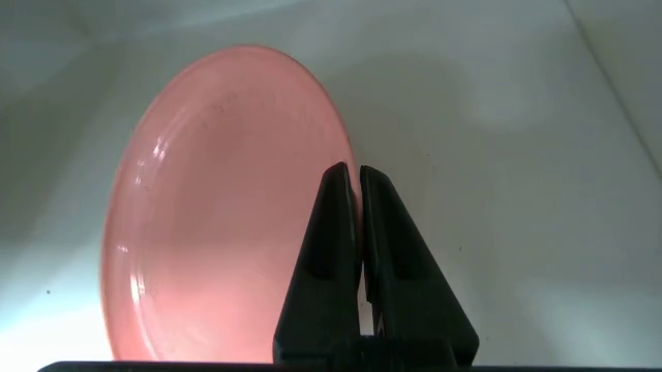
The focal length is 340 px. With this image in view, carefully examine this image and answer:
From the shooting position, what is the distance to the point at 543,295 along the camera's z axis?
0.148m

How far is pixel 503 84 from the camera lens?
24.8 centimetres

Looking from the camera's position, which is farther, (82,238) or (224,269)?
(82,238)

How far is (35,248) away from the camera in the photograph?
271 millimetres

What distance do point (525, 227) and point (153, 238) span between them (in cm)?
20.3

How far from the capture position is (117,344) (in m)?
0.172

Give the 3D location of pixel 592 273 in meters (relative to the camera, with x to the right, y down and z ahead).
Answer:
(0.116, 0.039, 0.149)

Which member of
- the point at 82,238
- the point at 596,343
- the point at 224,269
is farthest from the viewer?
the point at 82,238

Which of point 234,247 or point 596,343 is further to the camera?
point 234,247

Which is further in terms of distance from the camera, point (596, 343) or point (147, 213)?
point (147, 213)

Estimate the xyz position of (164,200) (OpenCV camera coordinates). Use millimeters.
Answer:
(-96, 8, 194)

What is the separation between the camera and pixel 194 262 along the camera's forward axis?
7.12 inches

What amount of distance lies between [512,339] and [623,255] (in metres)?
0.067

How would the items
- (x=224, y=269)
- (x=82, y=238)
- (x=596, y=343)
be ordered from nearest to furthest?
1. (x=596, y=343)
2. (x=224, y=269)
3. (x=82, y=238)

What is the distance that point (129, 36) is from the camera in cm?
58.5

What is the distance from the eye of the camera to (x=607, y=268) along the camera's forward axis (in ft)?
0.489

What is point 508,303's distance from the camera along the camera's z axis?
0.149 metres

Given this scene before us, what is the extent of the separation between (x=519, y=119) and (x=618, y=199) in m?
0.081

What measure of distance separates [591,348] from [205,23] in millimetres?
598

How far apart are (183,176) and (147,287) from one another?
64 mm

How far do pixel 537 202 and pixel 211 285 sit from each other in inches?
7.05

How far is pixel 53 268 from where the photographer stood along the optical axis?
248mm

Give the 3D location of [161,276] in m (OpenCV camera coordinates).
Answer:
(-0.093, 0.049, 0.184)
